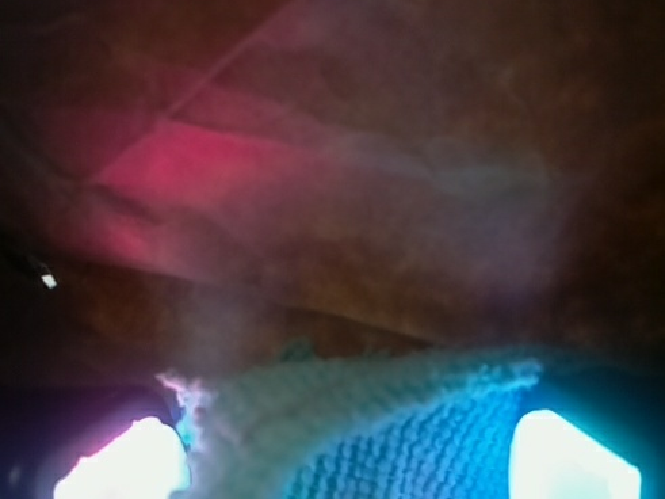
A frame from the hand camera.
* **measured depth of pixel <469, 235> (cm):** 8
* **pixel <442, 251> z distance from camera (cm):** 8
* **pixel <522, 214> distance from viewpoint (cm):** 8
* **sensor-to-pixel <478, 229> distance (cm):** 8
